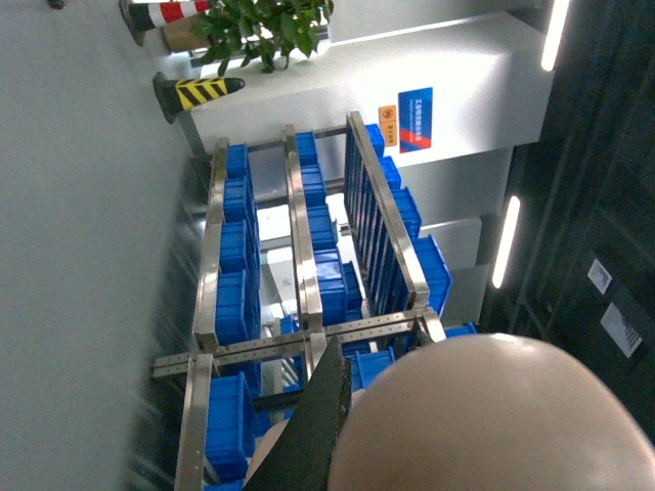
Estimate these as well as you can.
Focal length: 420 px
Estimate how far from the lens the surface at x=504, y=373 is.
7.8 cm.

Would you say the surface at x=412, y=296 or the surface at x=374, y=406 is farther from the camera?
The surface at x=412, y=296.

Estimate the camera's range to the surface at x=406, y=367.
8.5 cm.

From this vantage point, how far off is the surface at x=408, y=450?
7.1 cm.

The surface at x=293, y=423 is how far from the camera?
8.0 cm.

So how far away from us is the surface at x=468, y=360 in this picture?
8.2 cm.

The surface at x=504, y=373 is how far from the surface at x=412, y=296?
201.2 cm.

